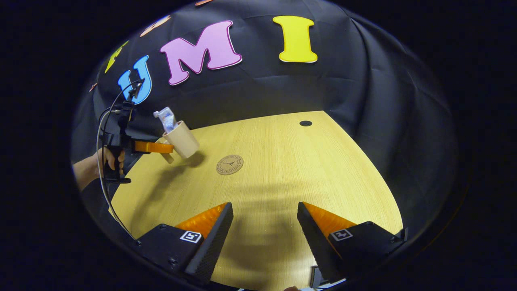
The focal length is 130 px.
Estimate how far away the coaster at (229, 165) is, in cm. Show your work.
Physical size ≈ 9.4 cm
Edges: (216, 170), (243, 159)
Size in pixels = sqrt((243 - 216)^2 + (170 - 159)^2) = 29 px
Distance from the camera = focal length * physical size / size in pixels = 130 * 9.4 / 29 = 42.1 cm
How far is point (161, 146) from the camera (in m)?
0.263
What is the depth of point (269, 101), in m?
0.575
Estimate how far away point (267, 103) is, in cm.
58.2
